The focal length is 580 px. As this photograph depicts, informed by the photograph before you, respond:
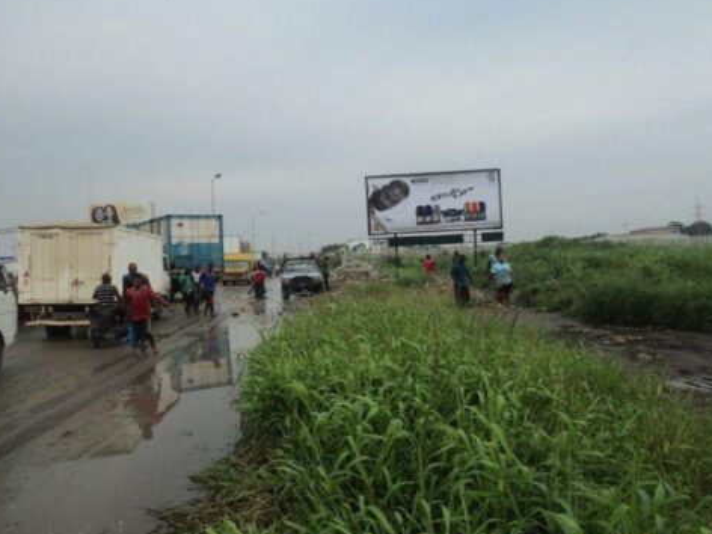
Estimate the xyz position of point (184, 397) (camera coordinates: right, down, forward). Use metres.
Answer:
(-2.38, 1.81, 7.97)

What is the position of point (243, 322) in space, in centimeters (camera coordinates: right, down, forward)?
(-342, 168, 1748)

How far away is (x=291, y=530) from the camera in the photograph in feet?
11.2

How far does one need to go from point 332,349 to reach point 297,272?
779 inches

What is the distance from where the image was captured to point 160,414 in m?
7.09

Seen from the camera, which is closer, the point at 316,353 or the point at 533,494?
the point at 533,494

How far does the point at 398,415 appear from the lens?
413 centimetres

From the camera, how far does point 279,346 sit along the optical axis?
6756 millimetres

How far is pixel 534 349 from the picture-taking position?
6.10 metres

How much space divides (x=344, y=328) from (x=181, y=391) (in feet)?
8.70

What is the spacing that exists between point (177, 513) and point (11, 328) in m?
8.34

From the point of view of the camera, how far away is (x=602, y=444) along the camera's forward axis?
3674mm

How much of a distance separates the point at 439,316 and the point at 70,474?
5.03m

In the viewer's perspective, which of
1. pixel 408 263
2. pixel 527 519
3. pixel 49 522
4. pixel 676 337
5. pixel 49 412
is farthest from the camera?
pixel 408 263

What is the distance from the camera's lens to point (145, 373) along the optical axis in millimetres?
9742

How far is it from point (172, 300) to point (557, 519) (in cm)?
2498

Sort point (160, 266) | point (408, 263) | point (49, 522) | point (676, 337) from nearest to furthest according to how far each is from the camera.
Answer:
point (49, 522), point (676, 337), point (160, 266), point (408, 263)

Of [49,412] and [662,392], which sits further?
[49,412]

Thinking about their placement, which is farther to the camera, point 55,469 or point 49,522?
point 55,469

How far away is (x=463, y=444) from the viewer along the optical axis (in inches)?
140

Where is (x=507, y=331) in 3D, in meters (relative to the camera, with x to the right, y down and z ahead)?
(1.92, 0.82, 7.42)

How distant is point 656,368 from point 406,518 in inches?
208

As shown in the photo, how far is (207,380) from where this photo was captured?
29.8 ft
